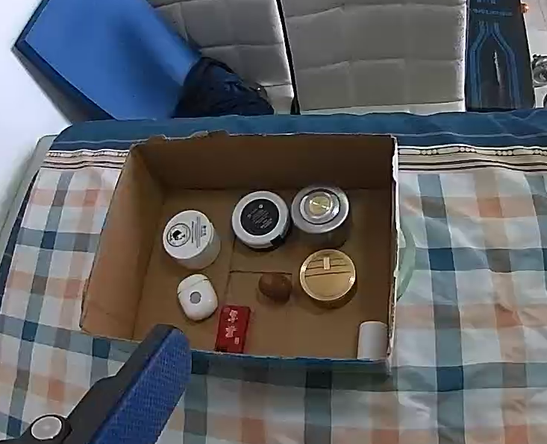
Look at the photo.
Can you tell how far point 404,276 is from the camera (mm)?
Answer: Around 516 mm.
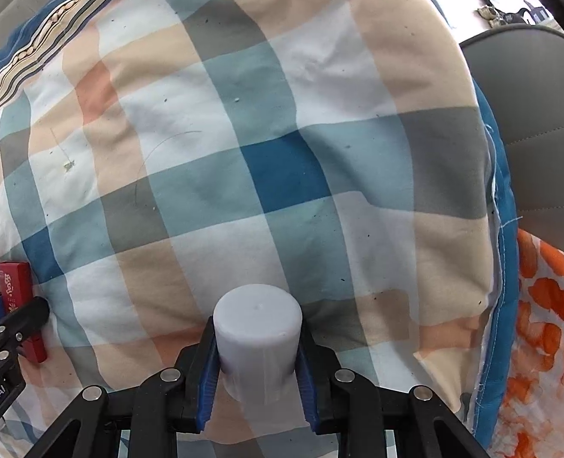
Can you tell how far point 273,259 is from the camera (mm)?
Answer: Around 102 mm.
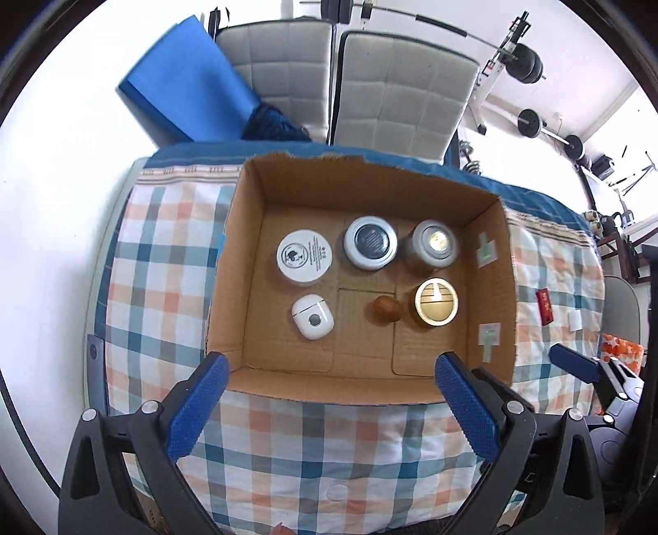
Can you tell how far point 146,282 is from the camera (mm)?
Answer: Around 323 mm.
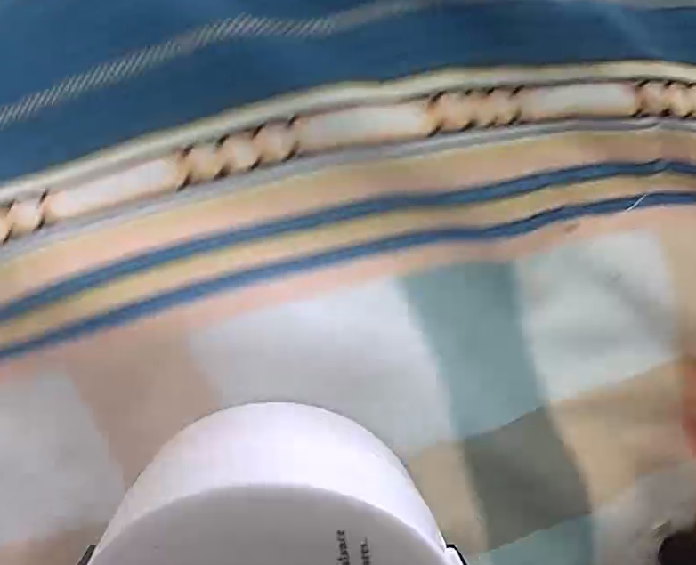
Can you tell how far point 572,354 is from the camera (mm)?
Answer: Around 119 mm.
